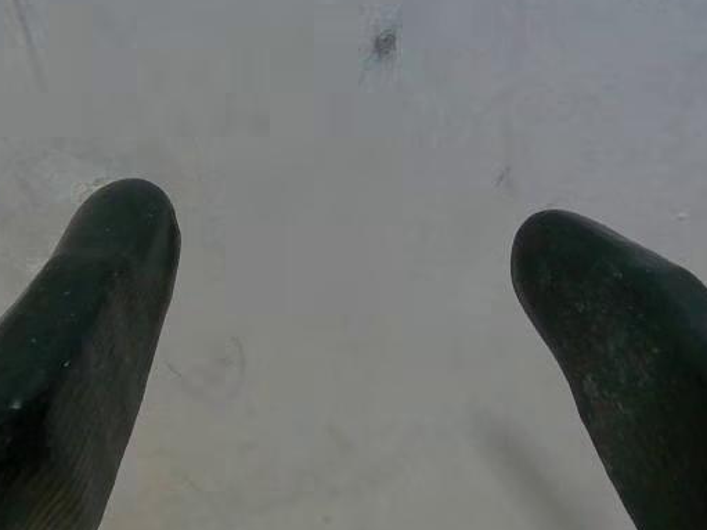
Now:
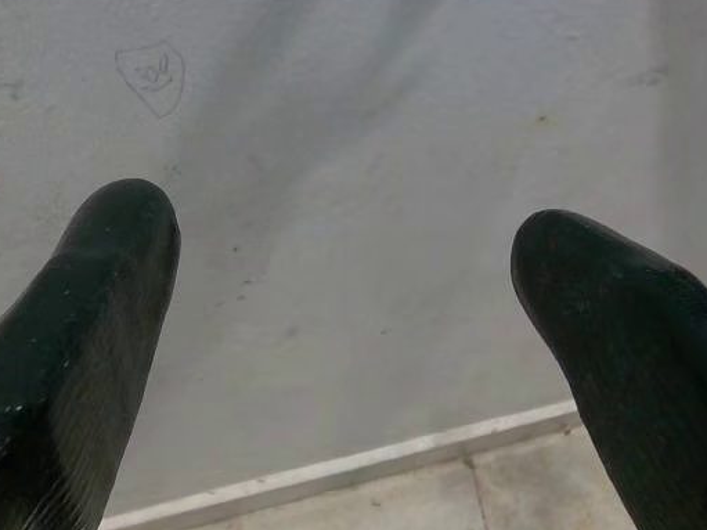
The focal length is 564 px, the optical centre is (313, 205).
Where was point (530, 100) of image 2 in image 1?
hidden
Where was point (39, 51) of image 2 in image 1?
hidden
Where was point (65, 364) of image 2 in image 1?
on the gripper
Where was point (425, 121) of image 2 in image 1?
[522, 357]
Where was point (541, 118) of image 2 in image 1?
hidden
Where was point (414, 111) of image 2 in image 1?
[506, 351]
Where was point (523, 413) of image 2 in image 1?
out of view
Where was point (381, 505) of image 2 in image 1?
out of view
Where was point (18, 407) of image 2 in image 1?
on the gripper
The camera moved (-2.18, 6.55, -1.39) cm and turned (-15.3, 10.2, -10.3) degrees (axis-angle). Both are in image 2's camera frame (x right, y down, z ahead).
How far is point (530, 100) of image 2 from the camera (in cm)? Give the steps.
In image 1: hidden, so can't triangulate
Estimated depth ~ 36.8 cm
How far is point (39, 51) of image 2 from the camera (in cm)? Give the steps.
In image 1: hidden, so can't triangulate
Estimated depth ~ 25.9 cm
